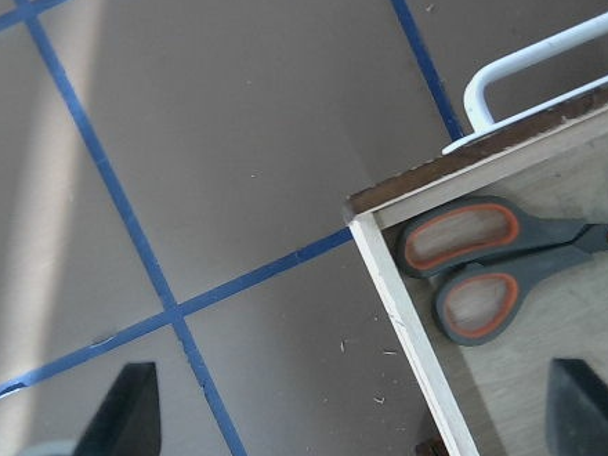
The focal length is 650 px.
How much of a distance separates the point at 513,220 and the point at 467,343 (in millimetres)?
70

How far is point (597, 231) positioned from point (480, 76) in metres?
0.107

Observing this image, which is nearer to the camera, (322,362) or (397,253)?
(397,253)

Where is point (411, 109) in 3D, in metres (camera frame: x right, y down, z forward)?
(0.075, -0.083, 0.450)

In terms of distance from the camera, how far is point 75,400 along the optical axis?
18.15 inches

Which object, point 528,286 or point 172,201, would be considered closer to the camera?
point 528,286

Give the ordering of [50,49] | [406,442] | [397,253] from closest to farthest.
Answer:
[397,253]
[50,49]
[406,442]

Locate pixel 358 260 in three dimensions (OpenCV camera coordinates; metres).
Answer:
(0.039, 0.023, 0.458)

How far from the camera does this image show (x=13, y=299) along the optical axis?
454 mm

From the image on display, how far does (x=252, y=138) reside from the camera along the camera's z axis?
0.449 meters

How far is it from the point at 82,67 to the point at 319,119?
167 millimetres

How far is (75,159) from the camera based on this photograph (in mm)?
447

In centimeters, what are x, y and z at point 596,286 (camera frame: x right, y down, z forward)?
(15.6, 3.1, 34.6)

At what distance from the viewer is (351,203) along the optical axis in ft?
0.970

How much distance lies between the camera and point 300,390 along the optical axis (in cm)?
46.4

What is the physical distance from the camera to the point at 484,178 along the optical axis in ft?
1.048

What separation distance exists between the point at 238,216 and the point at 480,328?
0.187m

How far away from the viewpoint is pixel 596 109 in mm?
286

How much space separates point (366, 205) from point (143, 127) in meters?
0.216

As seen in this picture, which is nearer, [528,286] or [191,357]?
[528,286]

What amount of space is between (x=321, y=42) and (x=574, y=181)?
0.641 ft

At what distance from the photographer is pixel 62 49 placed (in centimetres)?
44.1

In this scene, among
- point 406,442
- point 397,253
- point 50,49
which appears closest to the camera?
point 397,253
